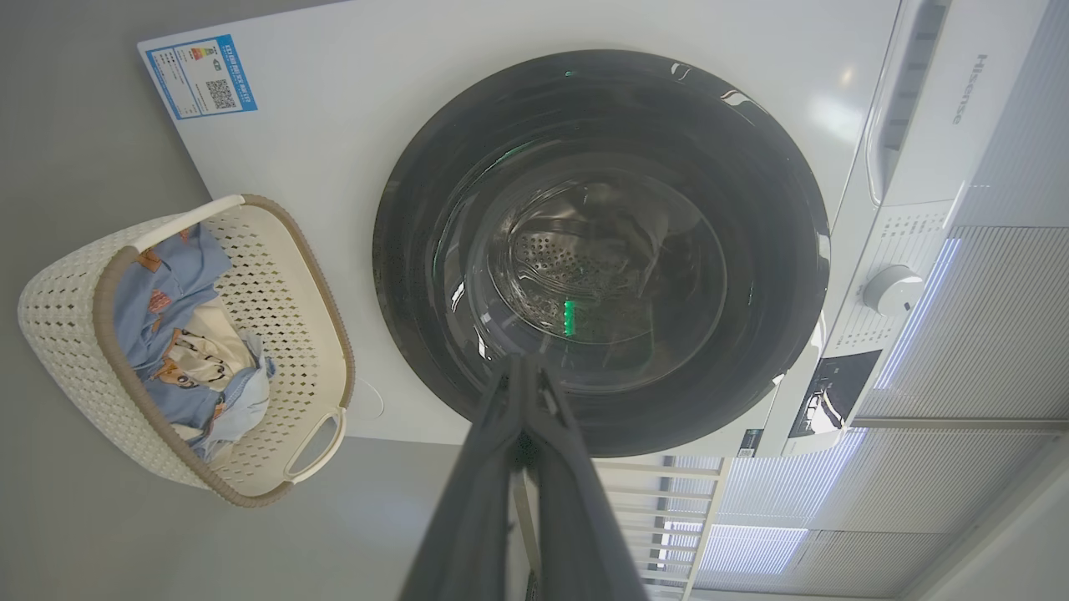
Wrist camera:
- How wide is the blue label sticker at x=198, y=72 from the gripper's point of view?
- approx. 0.067m
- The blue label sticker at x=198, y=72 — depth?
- approx. 0.384m
